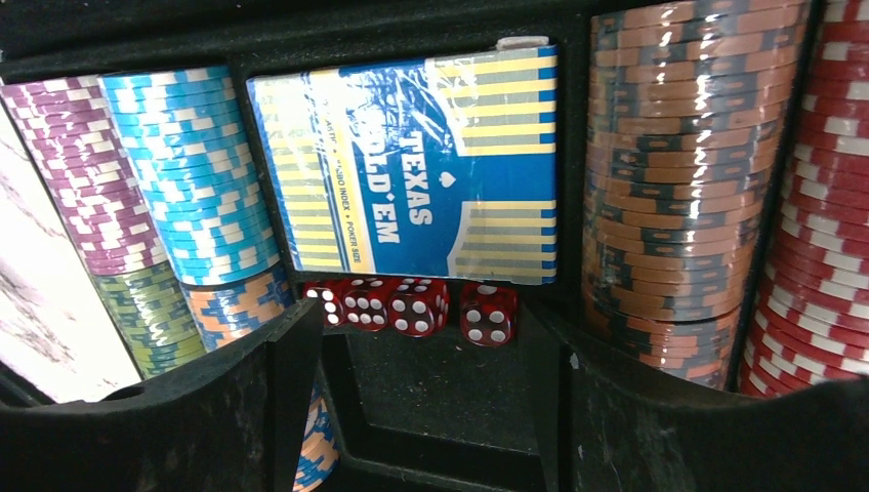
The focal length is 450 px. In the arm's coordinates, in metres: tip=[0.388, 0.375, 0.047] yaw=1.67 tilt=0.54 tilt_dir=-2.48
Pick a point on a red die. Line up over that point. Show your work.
Red die: at (490, 302)
Where the gripper would land: (422, 303)
Offset right in the image ≈ 0.022 m
Offset up in the image ≈ 0.004 m
Image right, in the arm's axes = (cos(yaw), sin(yaw)) = (cos(1.67), sin(1.67)) = (-0.099, 0.995)
Image up, in the arm's axes = (-sin(yaw), cos(yaw)) = (-0.995, -0.099)
Move = offset right × image right + offset up × image up = 0.022 × (-0.099, 0.995) + 0.004 × (-0.995, -0.099) = (-0.006, 0.021) m
Goal = tip + move = (0.388, 0.375) + (-0.006, 0.021) = (0.382, 0.396) m
Distance to move = √((-0.006)² + 0.021²) = 0.022 m
Already lined up (within 0.02 m)? 0.022 ≥ 0.02, so no
